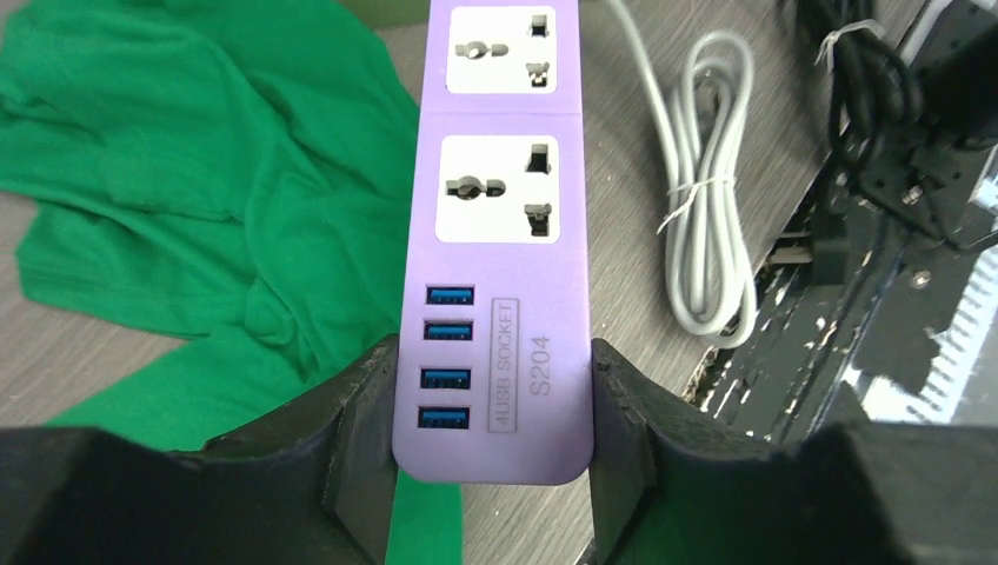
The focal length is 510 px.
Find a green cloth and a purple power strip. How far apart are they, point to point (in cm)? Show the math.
Green cloth: at (210, 117), depth ≈ 26.7 cm
Purple power strip: at (493, 389), depth ≈ 12.5 cm
Offset in the image plane ≈ 19.0 cm
Depth offset = 26.7 - 12.5 = 14.2 cm
Straight-line distance = √(offset in the image plane² + depth offset²) = √(19.0² + 14.2²) = 23.7 cm
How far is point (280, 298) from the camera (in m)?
0.252
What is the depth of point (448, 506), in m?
0.246
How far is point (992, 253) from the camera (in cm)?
32.6
